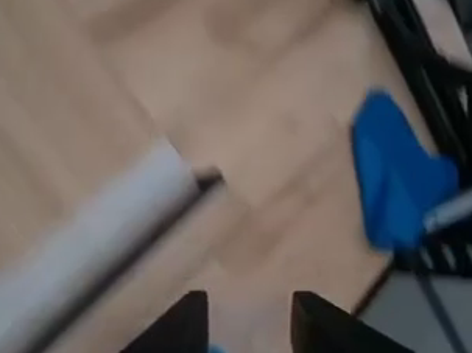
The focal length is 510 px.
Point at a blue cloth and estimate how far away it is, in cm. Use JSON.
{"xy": [407, 179], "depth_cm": 73.6}
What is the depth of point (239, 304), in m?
0.584
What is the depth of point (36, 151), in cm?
32.5
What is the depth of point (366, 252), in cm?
70.1
